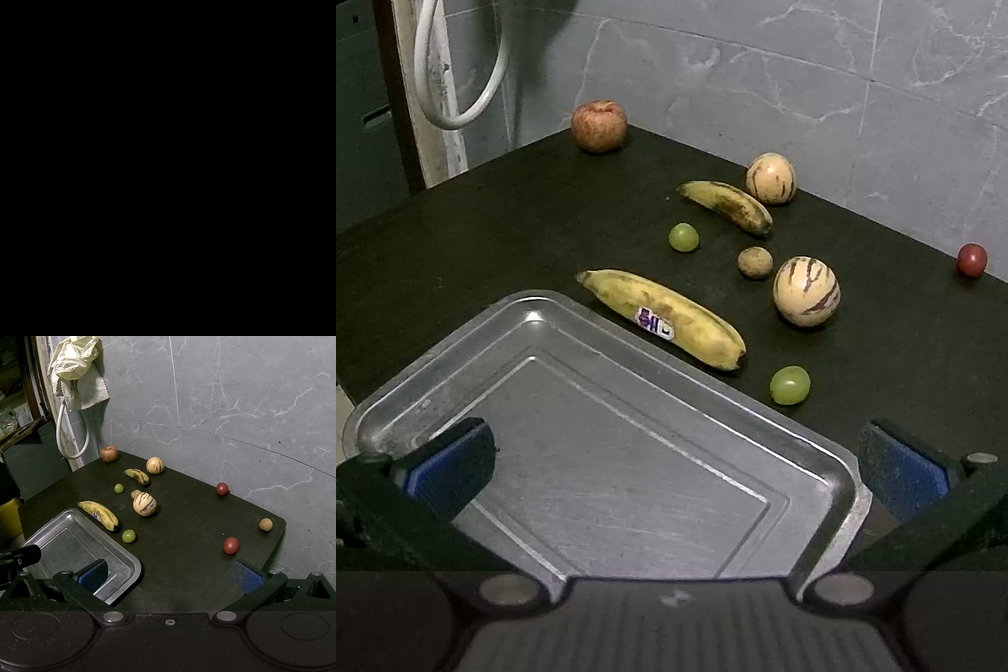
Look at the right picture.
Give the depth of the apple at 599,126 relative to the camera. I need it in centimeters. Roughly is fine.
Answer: About 64 centimeters
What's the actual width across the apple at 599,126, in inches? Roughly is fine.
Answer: About 3 inches
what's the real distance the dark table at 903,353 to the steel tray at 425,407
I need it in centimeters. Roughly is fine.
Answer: About 36 centimeters
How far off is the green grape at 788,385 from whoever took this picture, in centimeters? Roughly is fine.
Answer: About 38 centimeters
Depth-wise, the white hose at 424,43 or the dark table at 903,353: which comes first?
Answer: The dark table
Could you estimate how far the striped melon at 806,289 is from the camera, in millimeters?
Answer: About 416 millimeters
